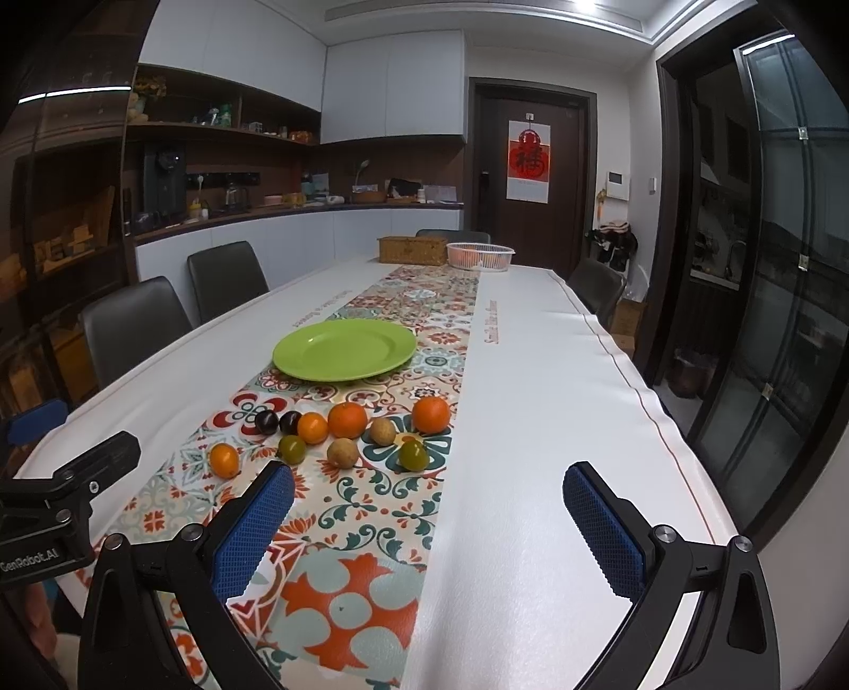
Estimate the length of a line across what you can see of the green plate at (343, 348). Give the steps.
Real size ≈ 21.7 cm
Edge pixels: (272, 356), (416, 343)
Size in pixels = √((416 - 272)² + (356 - 343)²) = 145 px
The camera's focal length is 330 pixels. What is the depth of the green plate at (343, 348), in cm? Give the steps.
Depth = focal length × real size / size in pixels = 330 × 21.7 / 145 = 49.4 cm
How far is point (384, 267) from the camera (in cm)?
113.3
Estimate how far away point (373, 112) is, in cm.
169.5
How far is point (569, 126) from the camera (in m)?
1.875
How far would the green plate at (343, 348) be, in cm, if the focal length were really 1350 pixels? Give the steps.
Depth = focal length × real size / size in pixels = 1350 × 21.7 / 145 = 202.0 cm
